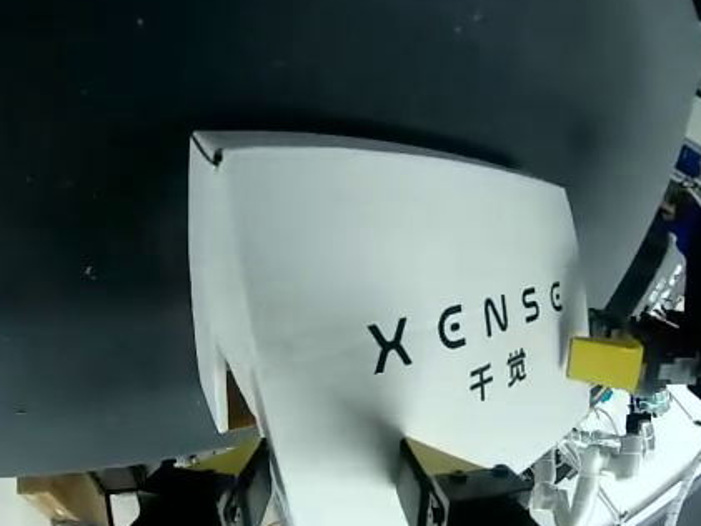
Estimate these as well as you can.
Prompt: Which one is less deep in the scene, the spot at pixel (177, 367) or the spot at pixel (362, 471)?
Response: the spot at pixel (362, 471)

Prompt: Straight-line distance, the spot at pixel (188, 198) to the spot at pixel (150, 328) (centimetres)?
Response: 7.0 centimetres

Prompt: Along the viewing direction, how far away is the spot at pixel (150, 328) (centimetres)?
Response: 15.2 centimetres

Prompt: How much distance separates the camera from the spot at pixel (277, 436) (centimetres)?
Response: 8.9 centimetres

Prompt: Is the spot at pixel (137, 398) more remote from the camera than the spot at pixel (188, 198)? (yes/no)
Response: yes

